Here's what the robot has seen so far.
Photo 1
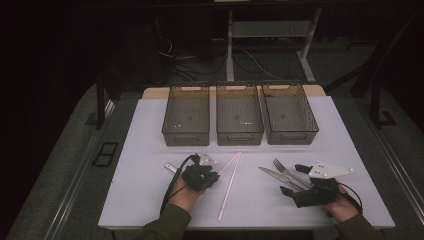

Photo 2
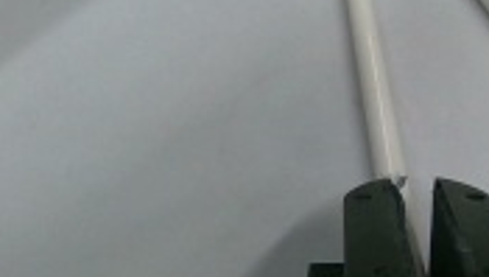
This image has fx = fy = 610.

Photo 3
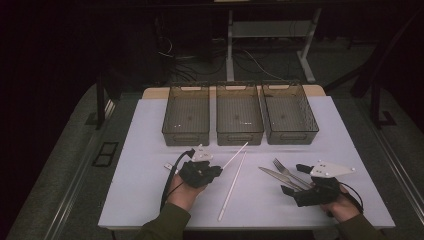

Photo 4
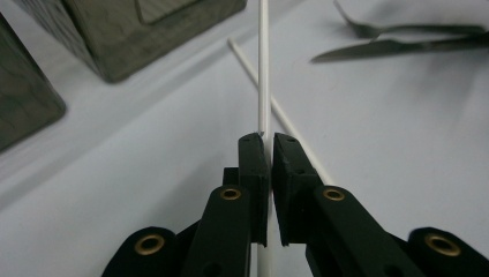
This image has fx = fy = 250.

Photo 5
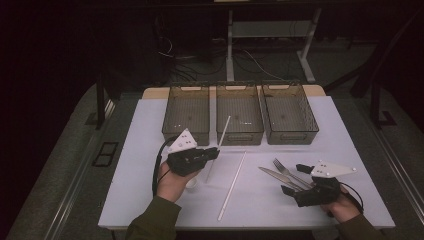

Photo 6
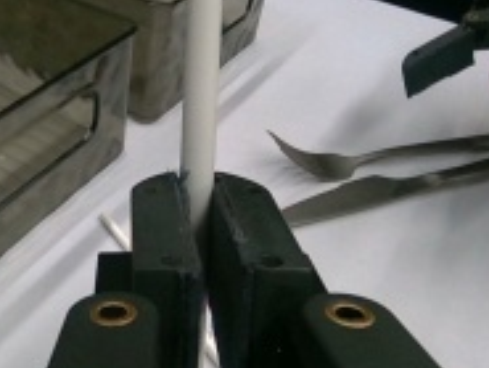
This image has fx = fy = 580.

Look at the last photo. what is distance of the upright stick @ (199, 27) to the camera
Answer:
about 9.7 centimeters
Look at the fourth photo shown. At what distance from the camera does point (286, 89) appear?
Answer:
about 19.6 centimeters
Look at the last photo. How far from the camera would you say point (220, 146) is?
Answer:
about 34.2 centimeters
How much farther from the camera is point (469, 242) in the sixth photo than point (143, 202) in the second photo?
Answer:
19.8 centimeters
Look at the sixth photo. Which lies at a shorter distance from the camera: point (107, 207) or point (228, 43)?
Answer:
point (107, 207)
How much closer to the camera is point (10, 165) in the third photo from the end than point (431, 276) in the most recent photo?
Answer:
15.6 centimeters
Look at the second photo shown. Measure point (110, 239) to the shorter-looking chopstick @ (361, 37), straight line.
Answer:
about 6.7 centimeters
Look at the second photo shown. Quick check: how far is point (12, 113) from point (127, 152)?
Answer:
about 2.6 centimeters
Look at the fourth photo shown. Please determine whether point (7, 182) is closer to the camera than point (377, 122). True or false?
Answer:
true
